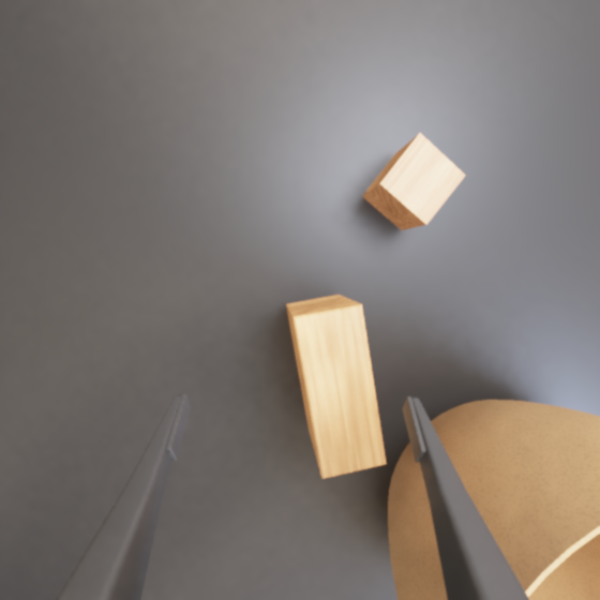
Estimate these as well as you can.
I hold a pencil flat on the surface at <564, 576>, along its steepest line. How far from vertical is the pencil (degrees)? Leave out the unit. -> 20
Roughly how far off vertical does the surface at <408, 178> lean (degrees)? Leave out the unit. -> 90
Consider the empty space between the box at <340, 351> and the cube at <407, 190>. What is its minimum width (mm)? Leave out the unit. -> 58
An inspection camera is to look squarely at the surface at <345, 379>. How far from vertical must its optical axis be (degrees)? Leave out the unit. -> 0
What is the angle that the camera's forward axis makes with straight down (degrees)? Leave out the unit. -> 9
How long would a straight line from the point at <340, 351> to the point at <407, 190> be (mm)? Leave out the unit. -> 95
